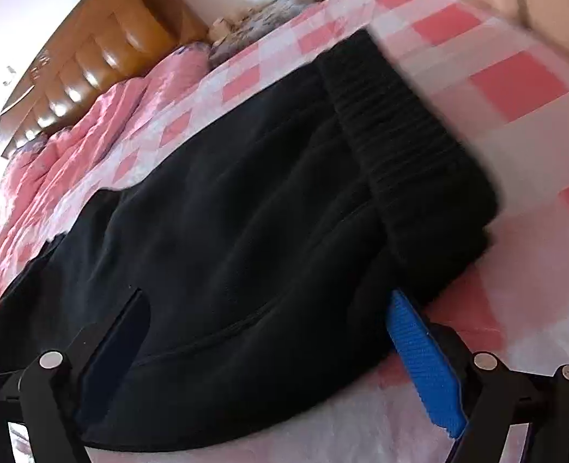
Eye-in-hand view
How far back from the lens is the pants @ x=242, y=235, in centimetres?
21.5
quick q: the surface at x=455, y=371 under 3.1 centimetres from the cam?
no
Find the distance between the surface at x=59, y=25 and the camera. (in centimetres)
130.4
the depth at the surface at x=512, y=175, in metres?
0.160
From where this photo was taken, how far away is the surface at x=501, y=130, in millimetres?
176
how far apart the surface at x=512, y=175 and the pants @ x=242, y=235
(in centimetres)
17.1
